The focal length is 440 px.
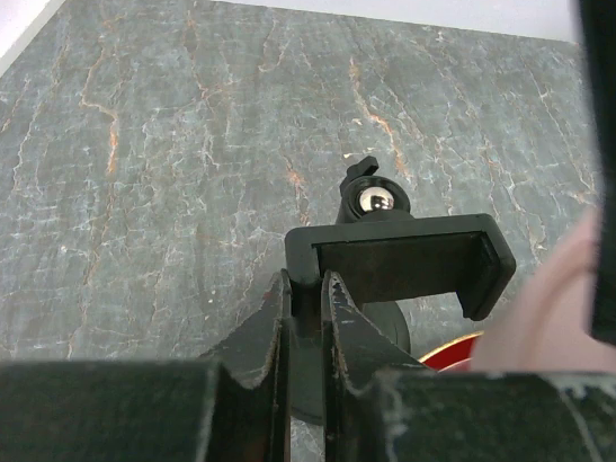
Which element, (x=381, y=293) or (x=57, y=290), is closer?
(x=381, y=293)

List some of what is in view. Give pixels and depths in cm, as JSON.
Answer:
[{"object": "phone stand", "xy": [399, 261], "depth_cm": 14.7}]

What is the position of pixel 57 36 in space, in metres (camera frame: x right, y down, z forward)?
(-0.291, -0.226, 0.511)

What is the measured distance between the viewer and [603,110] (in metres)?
0.084

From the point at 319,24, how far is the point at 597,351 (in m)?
0.525

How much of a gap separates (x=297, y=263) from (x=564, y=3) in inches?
22.66

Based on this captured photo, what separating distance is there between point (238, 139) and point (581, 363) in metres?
0.377

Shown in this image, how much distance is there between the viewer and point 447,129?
1.444ft

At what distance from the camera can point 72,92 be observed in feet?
1.504

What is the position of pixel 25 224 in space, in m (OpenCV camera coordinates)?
(-0.237, -0.005, 0.371)

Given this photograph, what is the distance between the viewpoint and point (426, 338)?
324mm

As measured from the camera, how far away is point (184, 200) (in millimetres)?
388

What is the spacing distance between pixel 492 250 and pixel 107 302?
0.290 meters

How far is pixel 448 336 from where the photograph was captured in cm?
32.4

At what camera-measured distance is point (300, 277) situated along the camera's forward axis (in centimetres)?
13.4

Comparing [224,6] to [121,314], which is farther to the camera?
[224,6]

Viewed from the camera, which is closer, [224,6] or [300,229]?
[300,229]

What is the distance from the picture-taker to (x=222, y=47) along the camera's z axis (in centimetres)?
50.4
